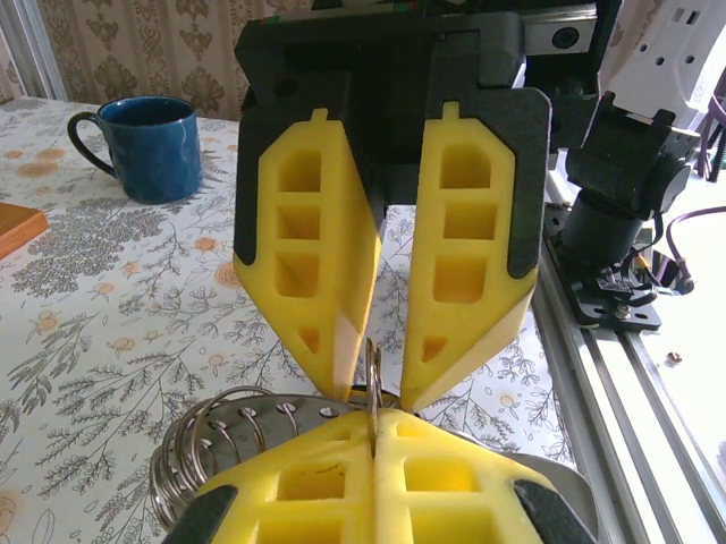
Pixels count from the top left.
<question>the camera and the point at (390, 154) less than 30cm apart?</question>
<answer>yes</answer>
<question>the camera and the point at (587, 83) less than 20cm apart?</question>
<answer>yes</answer>
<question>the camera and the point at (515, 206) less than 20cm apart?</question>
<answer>yes</answer>
